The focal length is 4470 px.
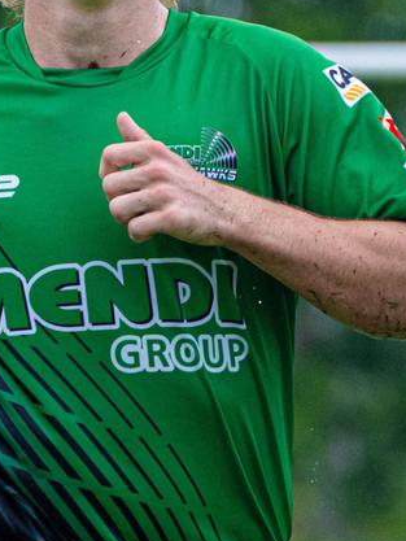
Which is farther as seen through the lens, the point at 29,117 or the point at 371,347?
the point at 371,347

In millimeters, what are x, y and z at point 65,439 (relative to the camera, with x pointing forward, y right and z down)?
(8343, -257, 315)

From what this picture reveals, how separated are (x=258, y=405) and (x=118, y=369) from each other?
32 cm

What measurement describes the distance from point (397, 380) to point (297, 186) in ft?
151

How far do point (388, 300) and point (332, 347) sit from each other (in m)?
46.9

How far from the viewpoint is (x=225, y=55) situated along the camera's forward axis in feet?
28.6

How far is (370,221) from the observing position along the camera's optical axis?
27.1 ft

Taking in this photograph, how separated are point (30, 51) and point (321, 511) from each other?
1896 inches

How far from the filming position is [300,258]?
8043 mm

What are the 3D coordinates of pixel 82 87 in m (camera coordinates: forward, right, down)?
(8.64, -0.23, -0.35)

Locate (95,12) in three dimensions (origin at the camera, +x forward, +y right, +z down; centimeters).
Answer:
(871, -21, -50)

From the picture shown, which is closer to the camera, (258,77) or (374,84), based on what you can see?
(258,77)

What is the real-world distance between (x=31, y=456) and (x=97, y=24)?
91 cm

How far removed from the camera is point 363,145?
27.6ft

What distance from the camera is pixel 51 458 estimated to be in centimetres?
835

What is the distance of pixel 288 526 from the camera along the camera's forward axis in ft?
28.8

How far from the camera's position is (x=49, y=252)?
27.5ft

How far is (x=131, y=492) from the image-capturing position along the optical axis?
8338mm

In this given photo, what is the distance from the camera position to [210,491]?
8.40m

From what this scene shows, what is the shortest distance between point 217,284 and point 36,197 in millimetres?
379

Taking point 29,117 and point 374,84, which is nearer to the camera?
point 29,117
